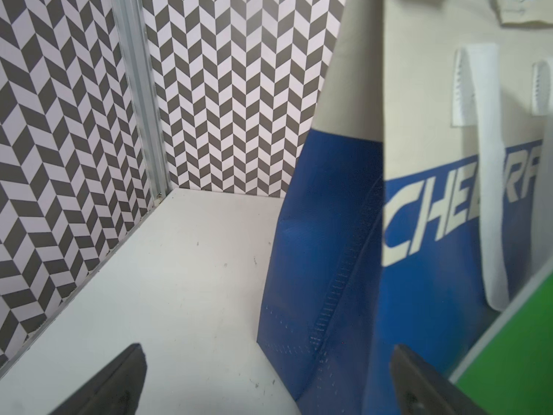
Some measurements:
Question: Tell me whether the small cream slip at pixel column 524, row 3 sits left of the fingers.
a: Yes
b: No
Answer: b

Question: Would you say the end effector should go up or down, in its camera view, to point directly at the small cream slip at pixel column 524, row 3?
a: down
b: up
Answer: b

Question: How far must I push the gripper forward so the fingertips line up with the small cream slip at pixel column 524, row 3?
a: 12cm
b: 7cm
Answer: b

